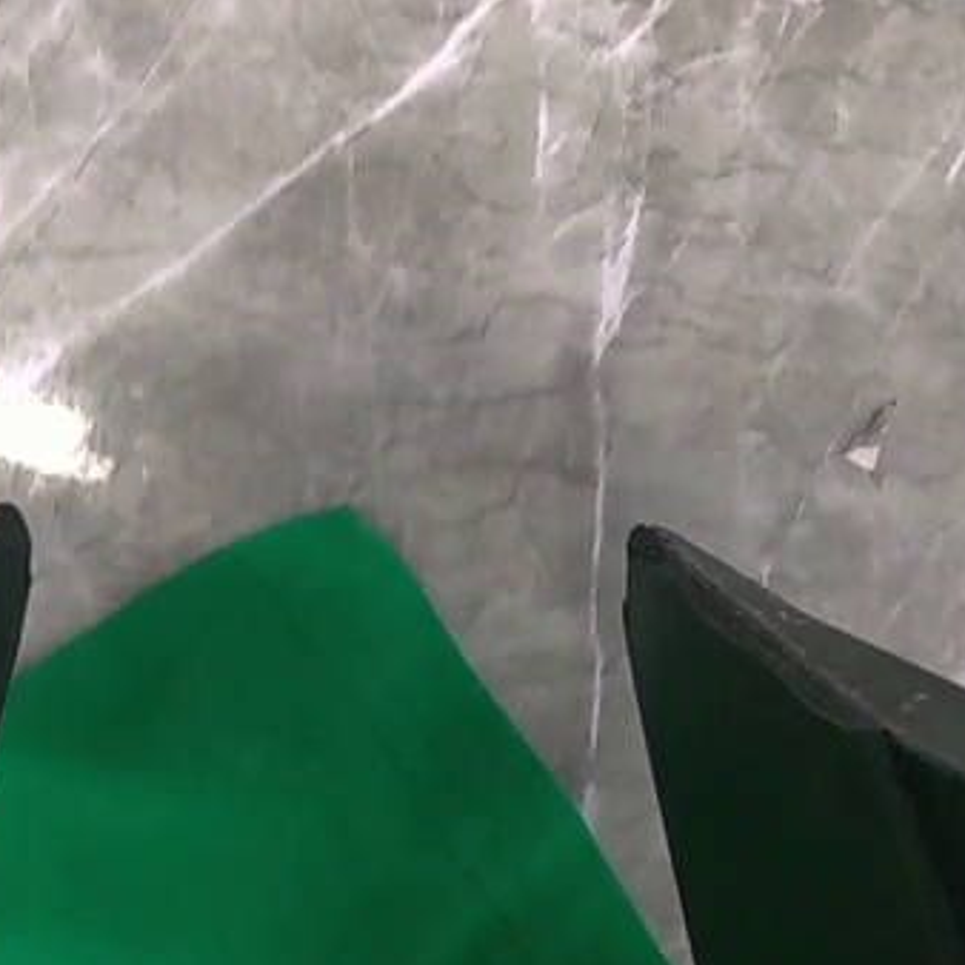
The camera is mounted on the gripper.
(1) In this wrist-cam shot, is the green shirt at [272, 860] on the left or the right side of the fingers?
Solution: left
